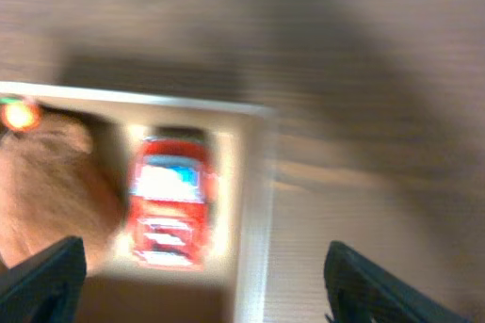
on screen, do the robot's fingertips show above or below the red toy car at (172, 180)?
below
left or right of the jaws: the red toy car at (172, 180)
left
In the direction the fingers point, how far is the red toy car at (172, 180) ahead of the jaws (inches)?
approx. 4.2 in
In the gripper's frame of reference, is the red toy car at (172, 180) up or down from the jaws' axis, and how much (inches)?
1.2 in down
